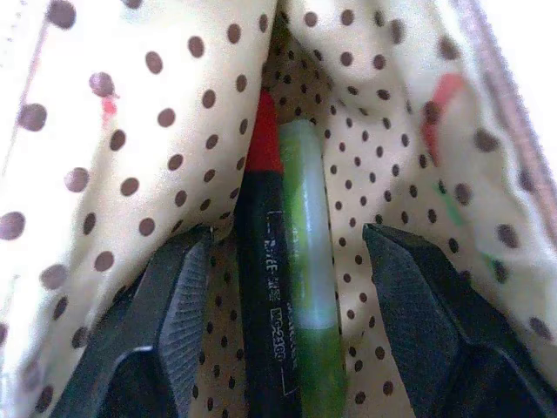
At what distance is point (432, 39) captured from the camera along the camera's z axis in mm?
60

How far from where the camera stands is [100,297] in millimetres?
68

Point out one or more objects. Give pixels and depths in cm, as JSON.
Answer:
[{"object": "light green marker", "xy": [309, 260], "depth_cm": 12.4}]

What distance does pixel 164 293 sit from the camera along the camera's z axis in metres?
0.07

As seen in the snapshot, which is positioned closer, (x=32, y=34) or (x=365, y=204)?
(x=32, y=34)

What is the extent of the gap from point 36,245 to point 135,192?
0.02 meters

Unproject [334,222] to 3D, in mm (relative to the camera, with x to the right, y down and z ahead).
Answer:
(24, 5, 132)

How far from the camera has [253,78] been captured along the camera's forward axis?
8.4cm

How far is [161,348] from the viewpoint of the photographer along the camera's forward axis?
5.8 cm

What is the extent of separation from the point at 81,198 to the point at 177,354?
0.03 meters

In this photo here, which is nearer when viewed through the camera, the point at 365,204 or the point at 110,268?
the point at 110,268

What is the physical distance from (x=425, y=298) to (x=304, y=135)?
7.9cm

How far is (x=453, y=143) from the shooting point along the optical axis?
6.3cm

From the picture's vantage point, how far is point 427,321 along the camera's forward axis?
0.07 metres

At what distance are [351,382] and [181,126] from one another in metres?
0.11

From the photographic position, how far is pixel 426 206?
93 millimetres

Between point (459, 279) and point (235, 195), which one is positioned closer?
point (459, 279)

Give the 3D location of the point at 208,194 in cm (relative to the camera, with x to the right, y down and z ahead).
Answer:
(-1.7, -0.4, 8.8)
